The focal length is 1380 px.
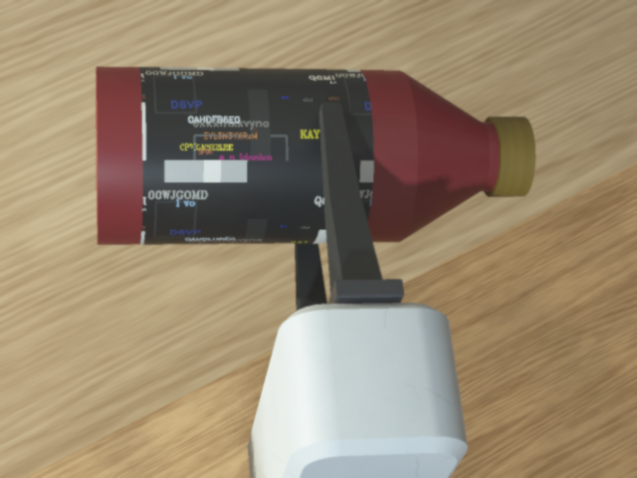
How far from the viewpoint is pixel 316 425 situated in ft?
1.266

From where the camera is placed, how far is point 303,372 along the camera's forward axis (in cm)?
39.5

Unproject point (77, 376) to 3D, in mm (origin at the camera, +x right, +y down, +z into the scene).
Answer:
(-292, 167, 1665)

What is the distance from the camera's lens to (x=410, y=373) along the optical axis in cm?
39.6

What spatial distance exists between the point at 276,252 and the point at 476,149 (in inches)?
49.63

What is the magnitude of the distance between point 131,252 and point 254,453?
129.3cm

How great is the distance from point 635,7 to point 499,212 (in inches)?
15.66

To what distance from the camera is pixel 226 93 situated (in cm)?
47.2

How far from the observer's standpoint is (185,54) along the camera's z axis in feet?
6.233

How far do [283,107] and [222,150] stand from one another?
0.087 feet

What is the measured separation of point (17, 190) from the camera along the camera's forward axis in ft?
5.879

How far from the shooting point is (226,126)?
46.6 cm

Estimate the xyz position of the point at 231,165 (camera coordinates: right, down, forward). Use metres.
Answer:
(-0.029, -0.025, 0.465)

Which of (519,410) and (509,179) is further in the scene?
(519,410)

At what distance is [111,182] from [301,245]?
0.088 m

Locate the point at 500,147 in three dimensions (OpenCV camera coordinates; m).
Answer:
(0.066, -0.033, 0.499)

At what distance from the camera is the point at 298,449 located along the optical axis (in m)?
0.387

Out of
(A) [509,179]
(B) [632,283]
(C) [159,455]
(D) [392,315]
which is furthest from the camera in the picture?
(B) [632,283]

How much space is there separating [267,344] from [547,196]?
0.419 m

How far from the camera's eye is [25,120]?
184.5 cm

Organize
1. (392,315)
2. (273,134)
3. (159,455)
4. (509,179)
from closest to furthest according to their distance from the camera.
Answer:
(392,315)
(273,134)
(509,179)
(159,455)

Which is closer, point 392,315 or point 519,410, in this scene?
point 392,315
